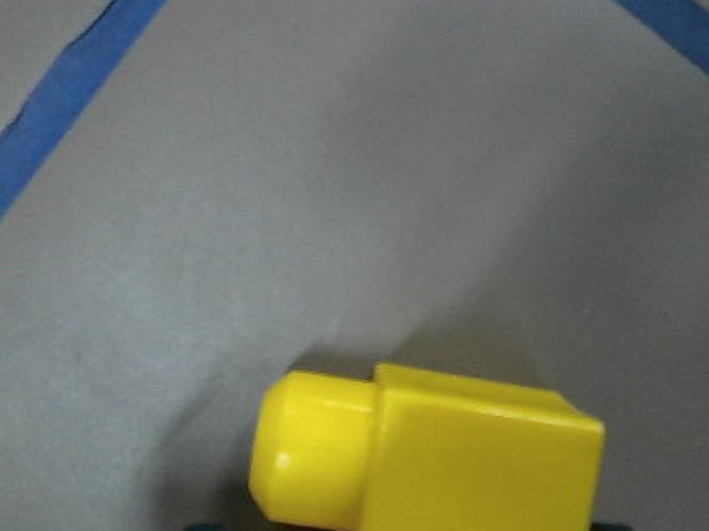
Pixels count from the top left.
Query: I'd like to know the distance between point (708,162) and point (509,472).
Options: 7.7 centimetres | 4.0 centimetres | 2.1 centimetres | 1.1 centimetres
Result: 7.7 centimetres
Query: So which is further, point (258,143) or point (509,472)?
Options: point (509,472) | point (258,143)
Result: point (258,143)
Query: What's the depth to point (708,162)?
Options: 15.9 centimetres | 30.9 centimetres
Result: 15.9 centimetres
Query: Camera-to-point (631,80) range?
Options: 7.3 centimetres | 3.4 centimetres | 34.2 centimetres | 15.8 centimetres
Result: 15.8 centimetres
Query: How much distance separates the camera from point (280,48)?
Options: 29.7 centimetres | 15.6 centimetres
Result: 15.6 centimetres
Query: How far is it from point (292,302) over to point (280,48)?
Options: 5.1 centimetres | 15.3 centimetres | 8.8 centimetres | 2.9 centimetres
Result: 5.1 centimetres
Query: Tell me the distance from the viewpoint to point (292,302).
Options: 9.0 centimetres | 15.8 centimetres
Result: 15.8 centimetres
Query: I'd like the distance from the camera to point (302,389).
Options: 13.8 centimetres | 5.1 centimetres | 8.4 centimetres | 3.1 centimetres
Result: 13.8 centimetres
